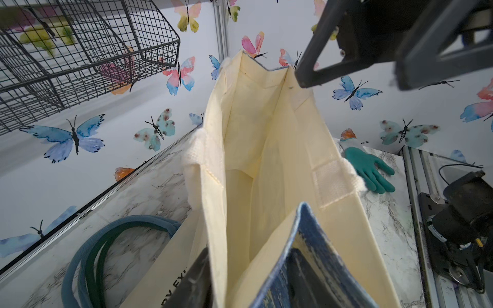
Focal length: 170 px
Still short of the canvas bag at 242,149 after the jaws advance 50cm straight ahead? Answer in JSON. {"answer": false}
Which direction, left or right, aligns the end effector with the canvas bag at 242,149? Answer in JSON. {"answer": "left"}
